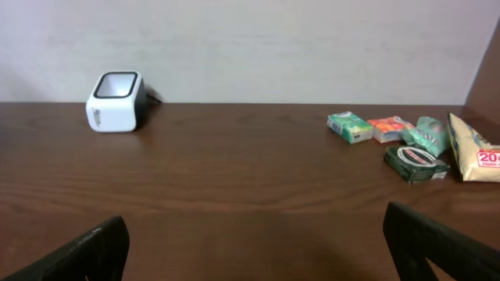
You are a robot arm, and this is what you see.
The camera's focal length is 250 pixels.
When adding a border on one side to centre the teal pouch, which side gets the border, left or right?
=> Right
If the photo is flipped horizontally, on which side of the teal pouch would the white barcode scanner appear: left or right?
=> Right
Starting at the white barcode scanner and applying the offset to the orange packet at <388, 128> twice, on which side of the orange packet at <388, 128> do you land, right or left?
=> Right
